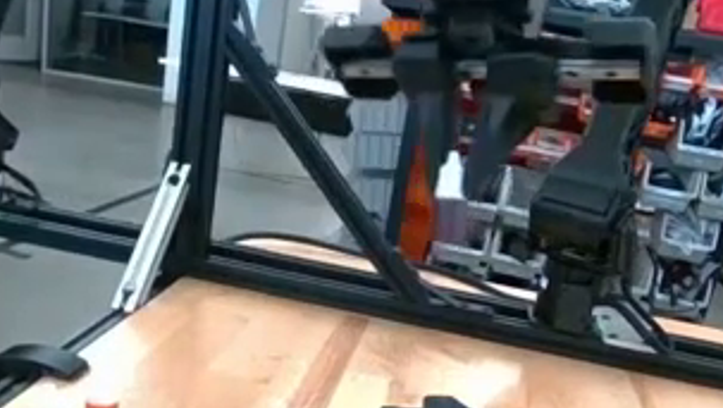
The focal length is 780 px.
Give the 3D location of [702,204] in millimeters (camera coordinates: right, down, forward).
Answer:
(907, 5, 2084)

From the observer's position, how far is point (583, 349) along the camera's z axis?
2.241ft

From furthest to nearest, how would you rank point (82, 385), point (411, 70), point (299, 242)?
point (299, 242) > point (82, 385) > point (411, 70)

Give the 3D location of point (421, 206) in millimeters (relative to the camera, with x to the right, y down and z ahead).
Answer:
(192, 14, 2522)

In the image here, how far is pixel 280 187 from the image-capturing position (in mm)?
3622

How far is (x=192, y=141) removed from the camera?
700 mm

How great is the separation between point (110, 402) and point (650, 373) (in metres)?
0.469

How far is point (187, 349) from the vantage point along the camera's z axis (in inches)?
22.78

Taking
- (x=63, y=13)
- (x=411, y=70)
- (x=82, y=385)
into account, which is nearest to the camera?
(x=411, y=70)

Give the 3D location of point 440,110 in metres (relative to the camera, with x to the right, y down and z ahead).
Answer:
(0.043, -0.049, 0.432)

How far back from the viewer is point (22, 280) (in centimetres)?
278.9

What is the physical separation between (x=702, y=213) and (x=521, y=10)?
6.114 ft

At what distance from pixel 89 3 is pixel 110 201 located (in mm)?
2162

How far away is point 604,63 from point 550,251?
299 millimetres

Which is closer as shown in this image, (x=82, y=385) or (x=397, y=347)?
(x=82, y=385)

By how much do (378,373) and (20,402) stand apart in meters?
0.257

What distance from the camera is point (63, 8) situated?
491.6 cm

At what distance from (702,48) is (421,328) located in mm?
1714

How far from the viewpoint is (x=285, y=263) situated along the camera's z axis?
2.492 feet

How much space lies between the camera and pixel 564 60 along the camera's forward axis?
0.425m

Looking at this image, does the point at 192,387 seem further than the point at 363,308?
No

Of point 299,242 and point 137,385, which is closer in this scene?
point 137,385

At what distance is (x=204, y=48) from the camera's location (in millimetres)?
685
